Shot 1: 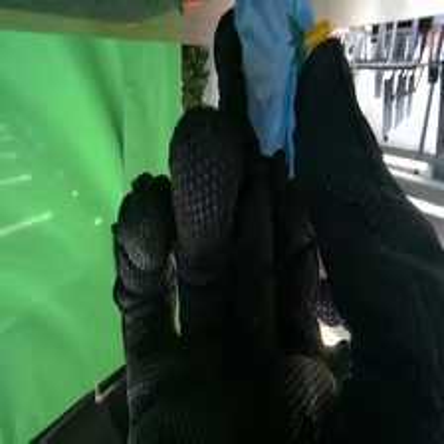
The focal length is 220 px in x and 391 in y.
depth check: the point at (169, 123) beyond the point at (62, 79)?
yes
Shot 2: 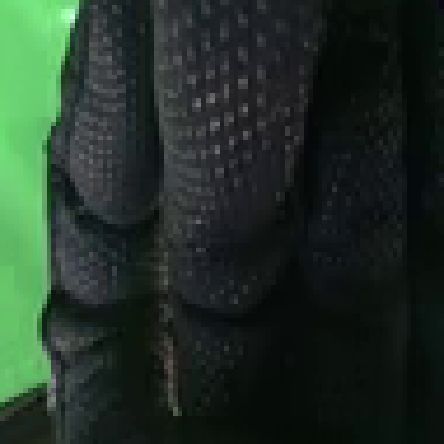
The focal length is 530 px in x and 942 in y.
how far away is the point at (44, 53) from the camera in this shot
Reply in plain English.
The point at (44, 53) has a depth from the camera of 117.8 centimetres.
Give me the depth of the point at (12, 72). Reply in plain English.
From the lens, the point at (12, 72) is about 115.6 centimetres away.
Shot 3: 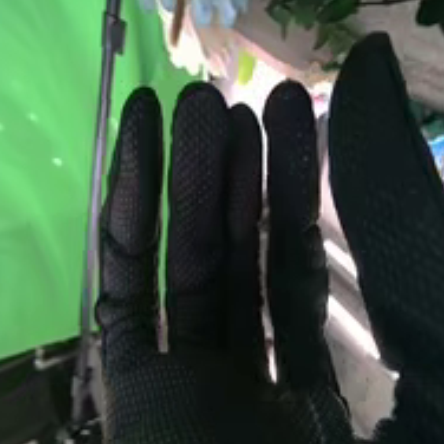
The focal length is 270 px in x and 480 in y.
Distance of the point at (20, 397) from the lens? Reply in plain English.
The camera is separated from the point at (20, 397) by 210.9 centimetres.
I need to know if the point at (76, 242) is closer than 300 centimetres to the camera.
yes
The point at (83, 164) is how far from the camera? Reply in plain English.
The distance from the camera to the point at (83, 164) is 125.4 centimetres.
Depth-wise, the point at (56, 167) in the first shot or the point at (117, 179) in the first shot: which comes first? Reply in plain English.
Of the point at (56, 167) in the first shot and the point at (117, 179) in the first shot, the lower depth value goes to the point at (56, 167) in the first shot.
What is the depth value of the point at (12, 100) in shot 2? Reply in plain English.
The point at (12, 100) in shot 2 appears at a camera distance of 117.0 centimetres.
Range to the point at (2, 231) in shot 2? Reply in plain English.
The range from the camera to the point at (2, 231) in shot 2 is 122.9 centimetres.
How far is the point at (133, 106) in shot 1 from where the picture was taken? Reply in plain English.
The point at (133, 106) in shot 1 is at a depth of 118.2 centimetres.
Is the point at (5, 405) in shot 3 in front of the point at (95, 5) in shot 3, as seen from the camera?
no
